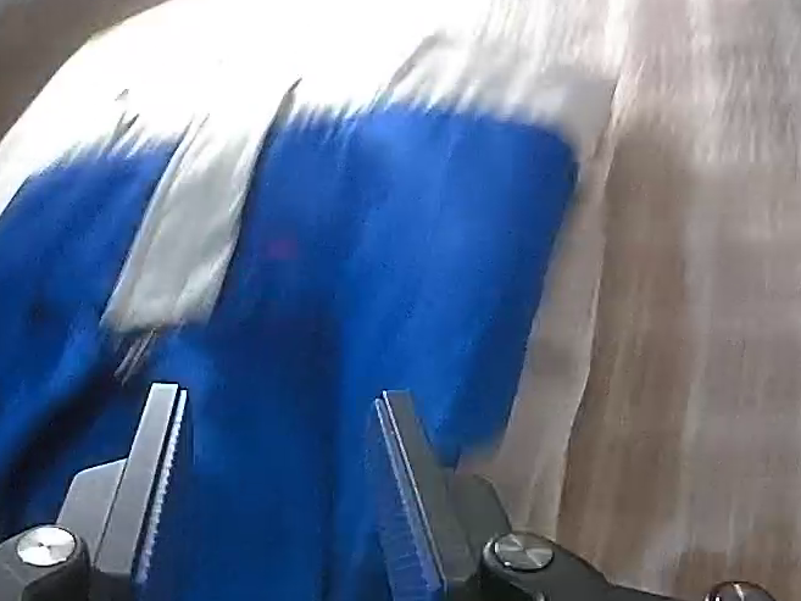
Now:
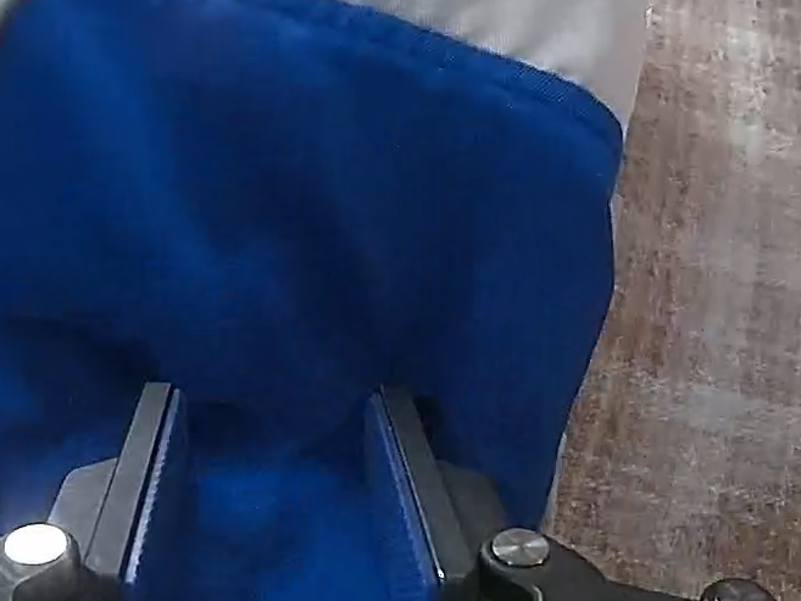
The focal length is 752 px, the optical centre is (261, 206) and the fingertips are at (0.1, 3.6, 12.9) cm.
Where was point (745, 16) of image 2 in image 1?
[705, 78]
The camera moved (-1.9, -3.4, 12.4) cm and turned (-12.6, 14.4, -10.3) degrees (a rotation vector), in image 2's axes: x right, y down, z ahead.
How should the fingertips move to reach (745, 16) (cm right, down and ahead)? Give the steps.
Same point in image 1: (705, 78)
Lens distortion: noticeable, but triangulation still works here
With the camera's turn undone = (705, 78) rotated by (12.6, -14.4, 10.3) degrees = (522, -14)
Parallax in x = 522 - 745 = -223 px
Pixels from centre = 522 - 261 = 261 px
Depth = (focal length × move right - pixels from centre × move ahead) / parallax = (752 × (-1.9) - 261 × 12.4) / (-223) = (-1428.8 - 3236.4) / (-223) = -4665.2 / (-223) = 20.9 cm
Right of the camera ≈ 16.3 cm
Down from the camera ≈ -6.4 cm
From the fingertips = (right, down, depth) - fingertips = (16.3, -6.4, 20.9) - (0.1, 3.6, 12.9) = (16.2, -10.0, 8.0) cm
If I closed now, would that point be between the fingertips? no
